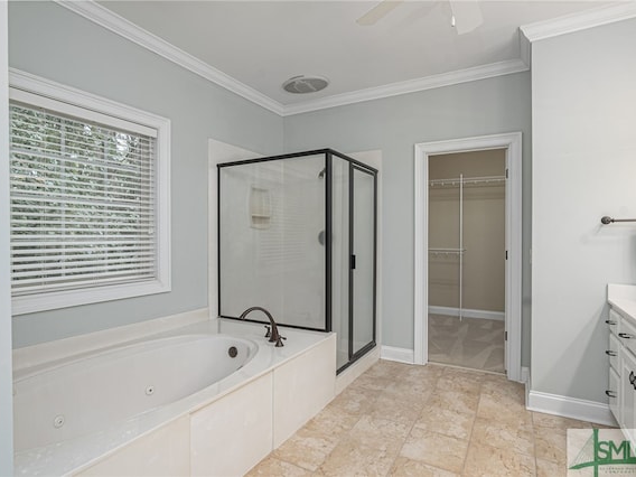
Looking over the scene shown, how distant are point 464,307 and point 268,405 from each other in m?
3.98

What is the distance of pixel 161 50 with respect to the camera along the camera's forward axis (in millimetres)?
2664

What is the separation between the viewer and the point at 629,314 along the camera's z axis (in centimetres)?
189

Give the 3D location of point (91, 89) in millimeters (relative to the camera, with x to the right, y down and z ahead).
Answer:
(-1354, -893, 2267)

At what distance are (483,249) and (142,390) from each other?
14.5ft

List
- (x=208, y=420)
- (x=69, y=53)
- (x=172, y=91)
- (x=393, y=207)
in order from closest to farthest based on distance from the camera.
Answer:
(x=208, y=420)
(x=69, y=53)
(x=172, y=91)
(x=393, y=207)

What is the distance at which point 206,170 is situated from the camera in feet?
10.0

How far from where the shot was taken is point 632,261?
220 centimetres

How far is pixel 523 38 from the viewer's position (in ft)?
8.31

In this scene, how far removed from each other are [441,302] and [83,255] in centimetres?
457

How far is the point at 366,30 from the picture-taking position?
8.23 feet

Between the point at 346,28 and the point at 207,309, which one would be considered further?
the point at 207,309

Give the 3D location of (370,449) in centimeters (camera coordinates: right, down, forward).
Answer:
(29, 117, 208)

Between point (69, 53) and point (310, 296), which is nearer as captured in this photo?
point (69, 53)

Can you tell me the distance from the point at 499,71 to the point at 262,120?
7.01 ft

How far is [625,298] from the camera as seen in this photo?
2.21m

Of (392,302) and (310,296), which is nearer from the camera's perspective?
(310,296)

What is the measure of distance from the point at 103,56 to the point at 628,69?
3.18 m

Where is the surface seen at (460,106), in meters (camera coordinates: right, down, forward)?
(1.22, -1.12, 3.19)

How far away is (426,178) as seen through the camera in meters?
3.38

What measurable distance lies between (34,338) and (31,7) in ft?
5.72

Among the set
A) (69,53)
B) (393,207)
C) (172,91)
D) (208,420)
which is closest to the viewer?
(208,420)

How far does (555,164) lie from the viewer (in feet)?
7.85
